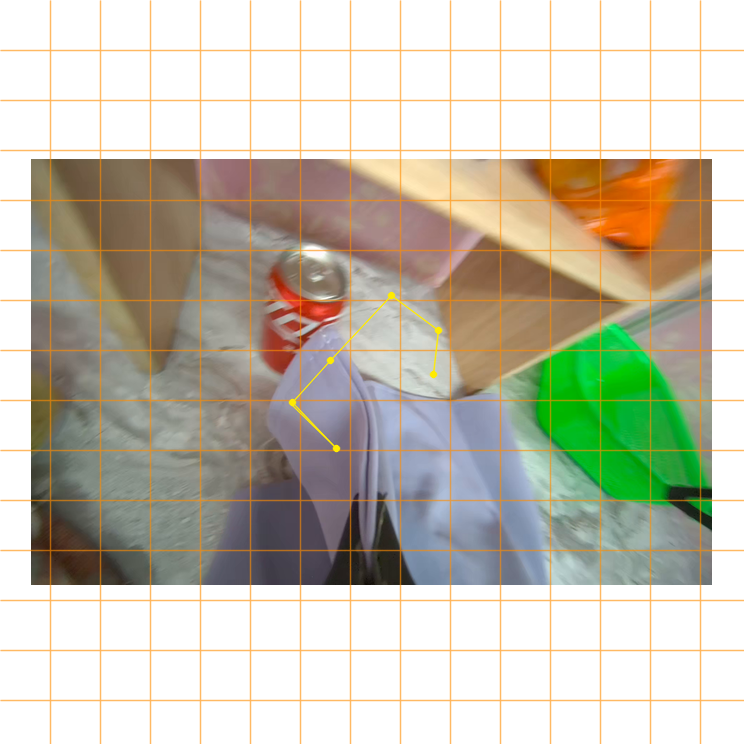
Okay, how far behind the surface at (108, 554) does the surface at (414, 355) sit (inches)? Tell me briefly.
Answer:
Around 8.1 in deeper.
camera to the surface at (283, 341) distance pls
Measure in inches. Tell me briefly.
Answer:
8.1 in, roughly.
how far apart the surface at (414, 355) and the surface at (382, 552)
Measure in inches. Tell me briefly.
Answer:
Around 12.2 in.
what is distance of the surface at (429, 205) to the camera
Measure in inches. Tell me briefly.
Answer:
Roughly 4.5 in from the viewpoint.
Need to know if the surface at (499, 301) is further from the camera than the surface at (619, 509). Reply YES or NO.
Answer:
NO
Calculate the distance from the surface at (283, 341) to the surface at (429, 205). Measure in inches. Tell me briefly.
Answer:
Somewhere around 5.8 in.
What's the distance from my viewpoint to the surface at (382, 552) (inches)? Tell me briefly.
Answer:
2.6 in.
